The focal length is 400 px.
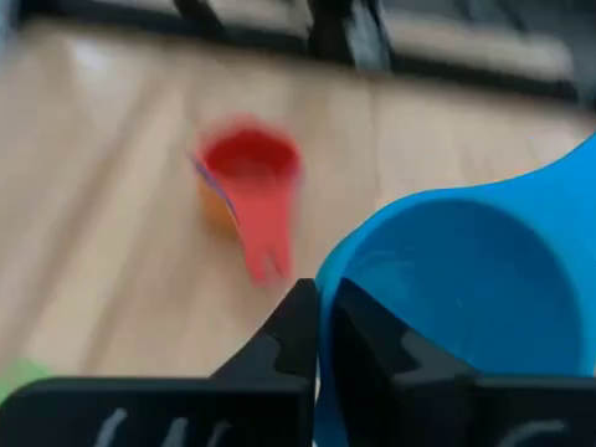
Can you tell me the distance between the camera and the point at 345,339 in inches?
3.07

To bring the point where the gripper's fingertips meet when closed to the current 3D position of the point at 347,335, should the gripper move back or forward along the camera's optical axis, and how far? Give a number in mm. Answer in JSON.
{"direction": "back", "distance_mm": 31}

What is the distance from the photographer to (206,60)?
48.3 centimetres

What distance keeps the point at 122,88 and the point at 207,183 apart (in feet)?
0.713

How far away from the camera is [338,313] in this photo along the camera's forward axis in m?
0.085

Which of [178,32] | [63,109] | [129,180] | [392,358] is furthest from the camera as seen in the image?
[178,32]

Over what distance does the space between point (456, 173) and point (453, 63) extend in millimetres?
196

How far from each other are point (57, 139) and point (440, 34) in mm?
537

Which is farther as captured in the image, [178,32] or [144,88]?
[178,32]

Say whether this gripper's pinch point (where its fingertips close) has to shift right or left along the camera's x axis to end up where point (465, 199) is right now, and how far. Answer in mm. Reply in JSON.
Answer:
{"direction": "right", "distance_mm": 42}

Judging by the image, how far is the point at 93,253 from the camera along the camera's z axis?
0.288 metres

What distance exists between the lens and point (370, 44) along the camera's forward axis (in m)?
0.497

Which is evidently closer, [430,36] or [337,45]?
[337,45]

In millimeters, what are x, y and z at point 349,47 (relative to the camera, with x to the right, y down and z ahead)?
(62, -215, 494)

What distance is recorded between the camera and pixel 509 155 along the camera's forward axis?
453 mm

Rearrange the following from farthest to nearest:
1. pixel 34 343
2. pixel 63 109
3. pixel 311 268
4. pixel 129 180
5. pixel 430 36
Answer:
pixel 430 36, pixel 63 109, pixel 129 180, pixel 311 268, pixel 34 343

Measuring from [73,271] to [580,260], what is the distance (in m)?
0.290

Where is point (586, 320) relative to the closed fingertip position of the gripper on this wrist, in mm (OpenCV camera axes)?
(82, 10, 15)

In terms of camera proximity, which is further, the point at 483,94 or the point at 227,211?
the point at 483,94

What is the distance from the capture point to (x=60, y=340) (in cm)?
24.5

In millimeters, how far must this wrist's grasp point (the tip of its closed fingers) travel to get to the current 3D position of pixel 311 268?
204

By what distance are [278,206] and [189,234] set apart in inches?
3.29

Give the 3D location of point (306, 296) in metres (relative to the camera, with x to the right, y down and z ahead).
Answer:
(0.002, 0.017, 0.092)

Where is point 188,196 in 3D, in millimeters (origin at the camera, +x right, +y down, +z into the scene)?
(-94, -23, 339)

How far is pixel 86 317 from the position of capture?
0.844 feet

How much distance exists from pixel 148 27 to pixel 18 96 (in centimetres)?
17.9

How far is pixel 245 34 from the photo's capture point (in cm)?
49.0
